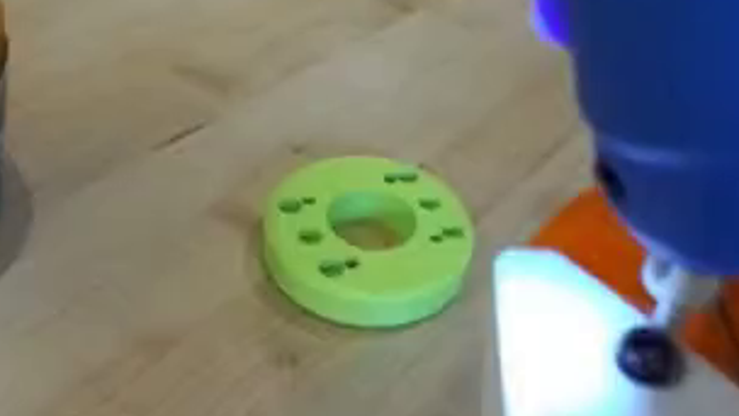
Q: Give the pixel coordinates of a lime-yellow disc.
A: [370, 239]
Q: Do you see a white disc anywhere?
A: No.
